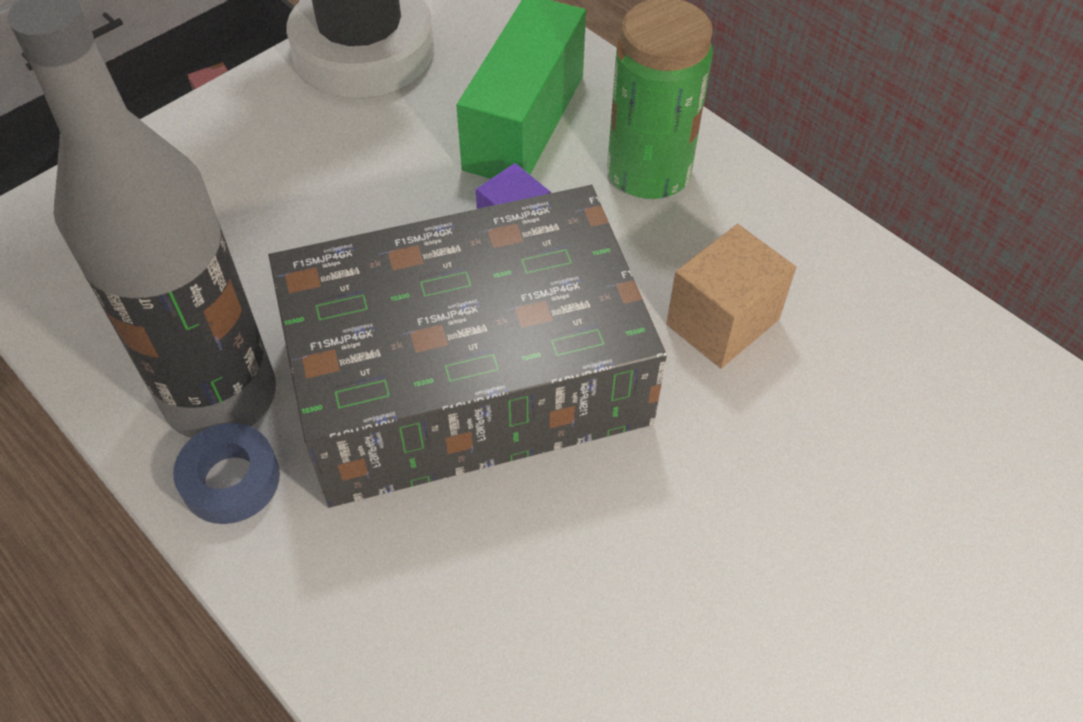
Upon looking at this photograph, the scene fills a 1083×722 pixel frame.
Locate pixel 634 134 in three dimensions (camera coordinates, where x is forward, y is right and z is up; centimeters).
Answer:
(74.4, 6.5, 16.0)

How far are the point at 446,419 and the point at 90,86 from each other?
254 millimetres

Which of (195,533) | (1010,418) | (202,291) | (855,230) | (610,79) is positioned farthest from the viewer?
(610,79)

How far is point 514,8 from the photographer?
0.925m

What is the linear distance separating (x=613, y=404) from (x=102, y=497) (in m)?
1.194

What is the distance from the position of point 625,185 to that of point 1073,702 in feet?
1.459

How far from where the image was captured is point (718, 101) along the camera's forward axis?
1349 mm

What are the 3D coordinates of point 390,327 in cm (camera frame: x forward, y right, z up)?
(63.0, -9.0, 2.0)

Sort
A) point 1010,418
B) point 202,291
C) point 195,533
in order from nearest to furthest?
point 202,291, point 195,533, point 1010,418

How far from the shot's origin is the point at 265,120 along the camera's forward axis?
2.772 ft

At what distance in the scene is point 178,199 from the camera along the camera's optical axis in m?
0.532

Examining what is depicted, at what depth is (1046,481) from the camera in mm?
666

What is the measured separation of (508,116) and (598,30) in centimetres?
155.3

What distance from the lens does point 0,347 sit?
720 mm

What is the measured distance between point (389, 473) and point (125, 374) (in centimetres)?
20.7

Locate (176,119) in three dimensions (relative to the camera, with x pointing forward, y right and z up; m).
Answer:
(0.845, -0.292, 0.193)

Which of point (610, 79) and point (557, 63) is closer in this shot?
point (557, 63)

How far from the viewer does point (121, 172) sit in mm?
506

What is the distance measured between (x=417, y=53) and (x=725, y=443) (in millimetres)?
409

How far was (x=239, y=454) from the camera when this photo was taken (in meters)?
0.668

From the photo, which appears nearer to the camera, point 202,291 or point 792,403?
point 202,291

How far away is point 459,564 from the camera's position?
2.077 feet
